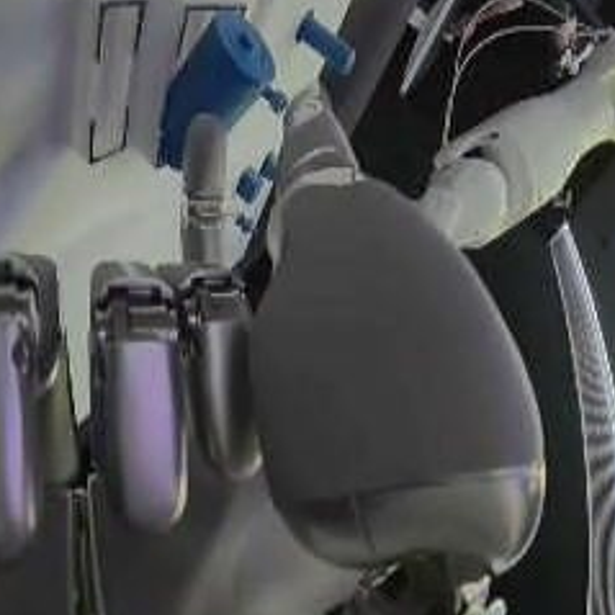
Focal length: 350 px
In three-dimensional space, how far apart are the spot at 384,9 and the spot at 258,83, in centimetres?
approx. 38.7 centimetres
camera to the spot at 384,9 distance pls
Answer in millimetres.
approx. 387 millimetres
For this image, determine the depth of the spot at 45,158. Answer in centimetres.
approx. 10.2 centimetres
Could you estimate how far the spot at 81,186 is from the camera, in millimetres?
approx. 130 millimetres
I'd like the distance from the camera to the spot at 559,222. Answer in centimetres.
approx. 251.2 centimetres
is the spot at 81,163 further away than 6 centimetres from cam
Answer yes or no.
yes
